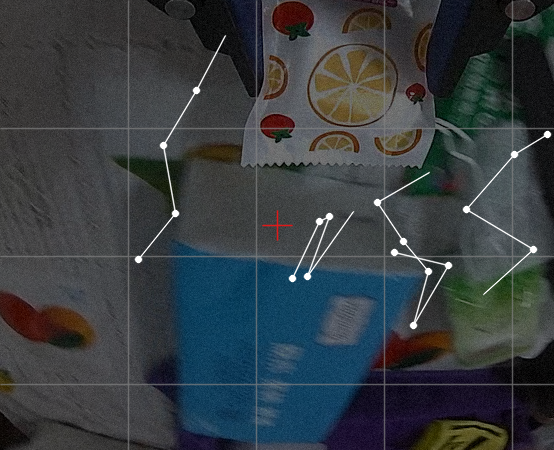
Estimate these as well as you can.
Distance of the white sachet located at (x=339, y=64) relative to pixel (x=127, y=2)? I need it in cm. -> 8.2 centimetres
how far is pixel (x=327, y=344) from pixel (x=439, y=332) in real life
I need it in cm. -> 13.3 centimetres
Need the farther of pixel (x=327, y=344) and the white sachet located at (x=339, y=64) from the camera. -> pixel (x=327, y=344)
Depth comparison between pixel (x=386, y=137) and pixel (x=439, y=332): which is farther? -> pixel (x=439, y=332)
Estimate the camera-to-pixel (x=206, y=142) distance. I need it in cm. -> 16.2 centimetres
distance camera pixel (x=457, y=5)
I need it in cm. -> 7.2 centimetres
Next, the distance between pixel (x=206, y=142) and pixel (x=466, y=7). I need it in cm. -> 11.7 centimetres
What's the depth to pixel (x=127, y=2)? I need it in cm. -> 12.5 centimetres
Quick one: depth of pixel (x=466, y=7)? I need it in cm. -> 6.7 centimetres
